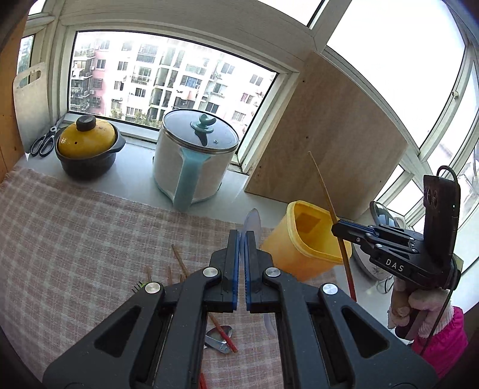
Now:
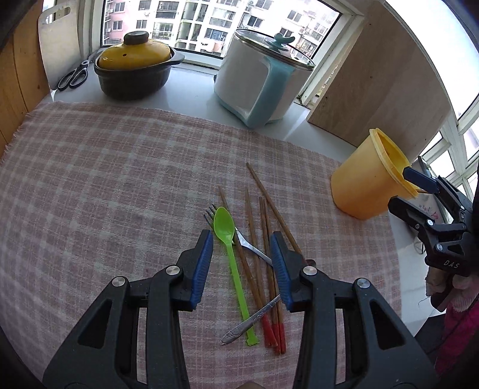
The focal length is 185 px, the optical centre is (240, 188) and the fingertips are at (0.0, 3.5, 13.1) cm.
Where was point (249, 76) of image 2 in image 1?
[172, 166]
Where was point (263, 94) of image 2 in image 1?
[180, 184]
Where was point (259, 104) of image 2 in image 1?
[178, 192]
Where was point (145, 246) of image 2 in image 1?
[94, 306]
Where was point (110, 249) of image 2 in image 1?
[71, 306]
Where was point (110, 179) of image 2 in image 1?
[69, 254]
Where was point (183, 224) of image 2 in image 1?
[120, 294]
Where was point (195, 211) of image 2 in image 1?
[128, 284]
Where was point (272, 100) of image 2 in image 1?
[188, 189]
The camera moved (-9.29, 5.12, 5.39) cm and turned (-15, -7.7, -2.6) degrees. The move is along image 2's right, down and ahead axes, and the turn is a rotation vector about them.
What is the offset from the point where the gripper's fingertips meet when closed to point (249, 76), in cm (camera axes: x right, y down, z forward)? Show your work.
Match in image 1: (172, 166)
Lens distortion: too large to triangulate
Depth by eye ~ 26.0 cm
Right of the camera ~ 1.5 cm
Down from the camera ~ -18.2 cm
Offset = (right, down, depth) - fingertips = (1.5, -18.2, 26.0) - (0.0, 3.5, 13.1) = (1.5, -21.7, 12.9) cm
Between the fingers? no
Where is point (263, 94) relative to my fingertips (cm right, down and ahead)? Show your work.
Match in image 1: (180, 184)
Lens distortion: too large to triangulate
Depth by eye ~ 24.1 cm
Right of the camera ~ 3.3 cm
Down from the camera ~ -13.6 cm
Offset = (right, down, depth) - fingertips = (3.3, -13.6, 24.1) - (0.0, 3.5, 13.1) = (3.3, -17.1, 11.0) cm
Between the fingers? no
